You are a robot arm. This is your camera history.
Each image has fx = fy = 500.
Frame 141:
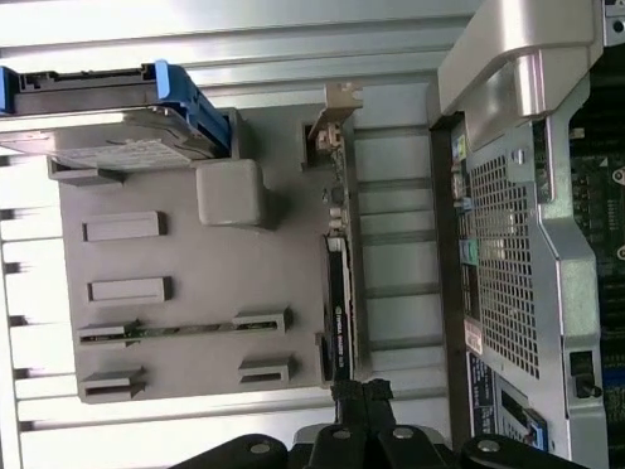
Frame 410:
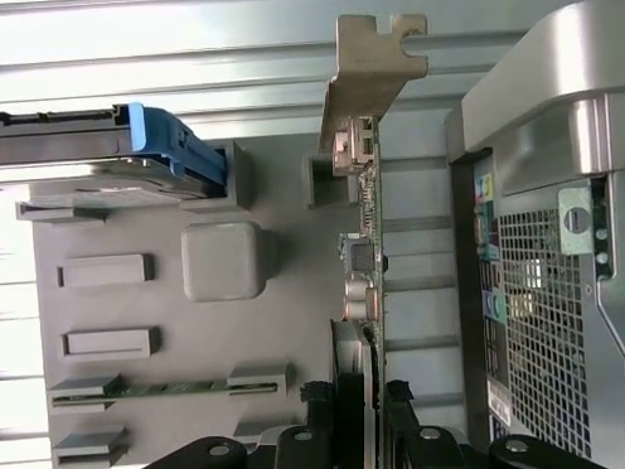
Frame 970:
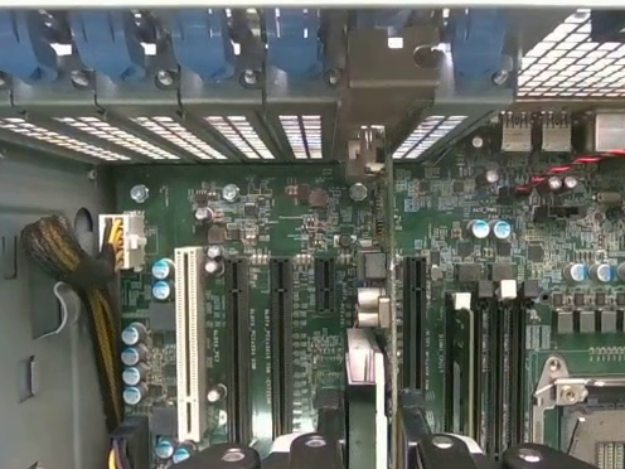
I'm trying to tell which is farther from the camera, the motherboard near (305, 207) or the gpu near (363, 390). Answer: The motherboard
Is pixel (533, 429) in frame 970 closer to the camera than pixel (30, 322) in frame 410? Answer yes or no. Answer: Yes
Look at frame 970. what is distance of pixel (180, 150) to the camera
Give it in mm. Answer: Approx. 194 mm
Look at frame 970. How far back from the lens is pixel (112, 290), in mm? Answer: Approx. 223 mm
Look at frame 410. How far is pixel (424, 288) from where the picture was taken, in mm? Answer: Approx. 327 mm
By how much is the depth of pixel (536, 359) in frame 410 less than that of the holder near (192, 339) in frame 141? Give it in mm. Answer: 137 mm
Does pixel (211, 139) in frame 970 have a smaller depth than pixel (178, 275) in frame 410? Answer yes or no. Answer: Yes
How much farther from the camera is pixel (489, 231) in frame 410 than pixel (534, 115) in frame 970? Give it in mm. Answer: 76 mm
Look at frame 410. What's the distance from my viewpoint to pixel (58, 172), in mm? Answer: Approx. 183 mm
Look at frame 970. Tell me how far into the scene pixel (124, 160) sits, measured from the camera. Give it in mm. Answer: Approx. 219 mm
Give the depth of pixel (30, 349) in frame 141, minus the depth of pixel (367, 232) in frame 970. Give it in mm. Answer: 153 mm
